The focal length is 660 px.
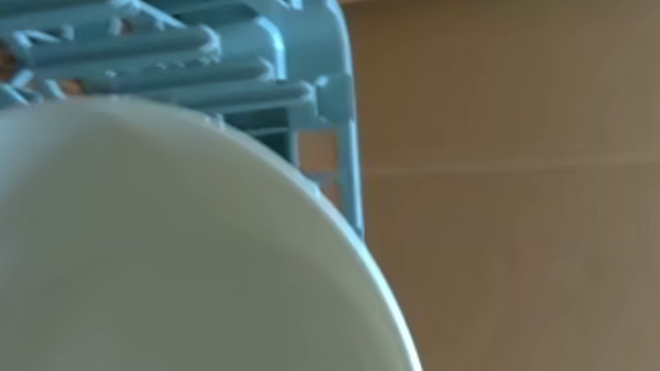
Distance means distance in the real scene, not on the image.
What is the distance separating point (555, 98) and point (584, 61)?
0.148 ft

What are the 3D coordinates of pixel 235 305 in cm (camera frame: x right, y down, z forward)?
(-1.9, 2.5, 13.9)

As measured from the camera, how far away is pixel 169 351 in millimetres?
139

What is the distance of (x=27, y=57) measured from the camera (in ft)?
0.950

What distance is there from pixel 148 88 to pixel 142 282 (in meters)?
0.216

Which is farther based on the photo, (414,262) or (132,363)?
(414,262)

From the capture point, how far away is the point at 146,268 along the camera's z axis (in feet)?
0.460

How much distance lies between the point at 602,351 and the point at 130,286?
568 mm

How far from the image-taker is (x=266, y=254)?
0.457 ft

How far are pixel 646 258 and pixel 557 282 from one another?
0.088 metres

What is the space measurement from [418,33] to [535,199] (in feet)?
0.690

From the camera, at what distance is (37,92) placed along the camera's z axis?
29.4 cm

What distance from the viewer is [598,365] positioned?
0.600 m

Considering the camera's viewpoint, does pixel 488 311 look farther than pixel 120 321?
Yes

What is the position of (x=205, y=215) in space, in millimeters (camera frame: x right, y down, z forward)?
(-25, 6, 140)

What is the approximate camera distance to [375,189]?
0.687 m

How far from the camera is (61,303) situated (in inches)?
5.53

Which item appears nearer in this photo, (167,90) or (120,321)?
(120,321)

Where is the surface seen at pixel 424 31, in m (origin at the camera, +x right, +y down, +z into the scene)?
(0.099, -0.159, 0.682)

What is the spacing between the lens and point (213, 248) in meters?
0.140

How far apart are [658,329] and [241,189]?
1.870 ft

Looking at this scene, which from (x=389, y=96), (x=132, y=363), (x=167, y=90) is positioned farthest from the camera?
(x=389, y=96)

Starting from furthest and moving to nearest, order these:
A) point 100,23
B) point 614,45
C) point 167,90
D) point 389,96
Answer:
point 389,96, point 614,45, point 167,90, point 100,23
